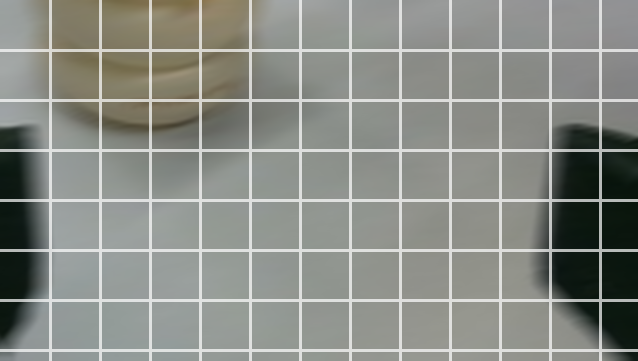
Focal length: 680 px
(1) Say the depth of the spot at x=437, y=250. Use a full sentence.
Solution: Seen from the camera, the spot at x=437, y=250 lies at a depth of 27.7 centimetres.
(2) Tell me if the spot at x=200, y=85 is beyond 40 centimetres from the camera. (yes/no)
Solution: No.
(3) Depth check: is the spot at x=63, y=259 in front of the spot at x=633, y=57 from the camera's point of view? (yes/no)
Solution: Yes.
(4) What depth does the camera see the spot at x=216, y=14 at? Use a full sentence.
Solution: The camera is separated from the spot at x=216, y=14 by 26.5 centimetres.
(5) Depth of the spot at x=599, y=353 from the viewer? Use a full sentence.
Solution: The picture puts the spot at x=599, y=353 at a depth of 25.6 centimetres.
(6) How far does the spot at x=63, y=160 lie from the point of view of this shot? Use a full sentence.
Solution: Measured from the camera, the spot at x=63, y=160 is 27.3 centimetres away.
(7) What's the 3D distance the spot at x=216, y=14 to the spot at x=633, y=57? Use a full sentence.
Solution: The estimated distance from the spot at x=633, y=57 to the spot at x=216, y=14 is 27.2 centimetres.
